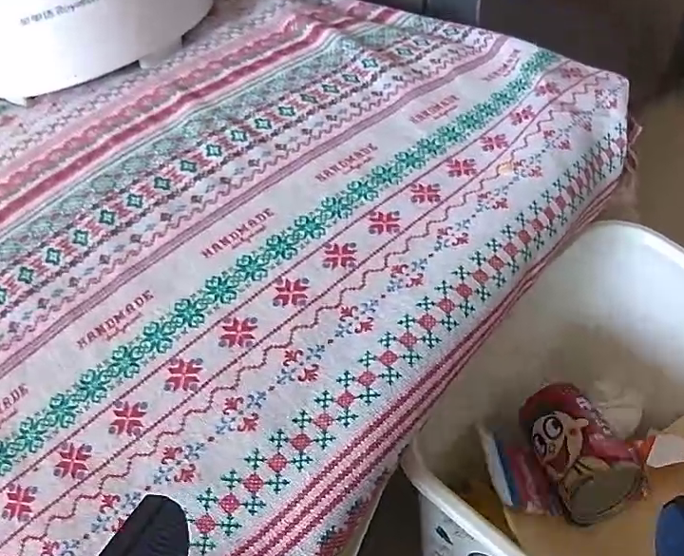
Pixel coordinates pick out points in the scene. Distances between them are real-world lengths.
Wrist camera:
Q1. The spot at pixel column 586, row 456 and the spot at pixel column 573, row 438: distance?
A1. 0.6 in

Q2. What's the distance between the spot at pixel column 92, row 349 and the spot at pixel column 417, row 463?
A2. 5.7 in

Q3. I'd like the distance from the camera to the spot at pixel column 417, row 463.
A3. 9.2 in

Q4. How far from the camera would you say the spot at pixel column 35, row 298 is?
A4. 9.9 in

